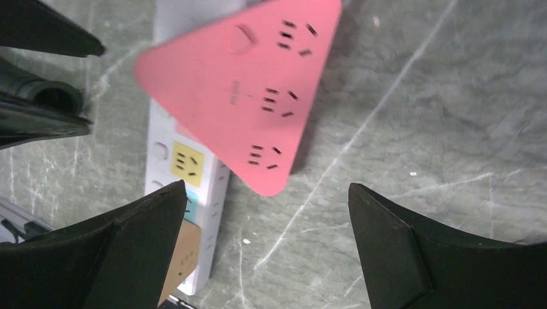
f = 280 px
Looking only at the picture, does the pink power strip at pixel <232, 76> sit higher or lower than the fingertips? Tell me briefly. The pink power strip at pixel <232, 76> is higher in the picture.
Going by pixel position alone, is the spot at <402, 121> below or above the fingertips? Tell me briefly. In the image, the spot at <402, 121> is above the fingertips.
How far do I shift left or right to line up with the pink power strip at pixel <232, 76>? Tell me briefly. Should be 24 mm left.
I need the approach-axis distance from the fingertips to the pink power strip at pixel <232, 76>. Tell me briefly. Looks like 70 mm.
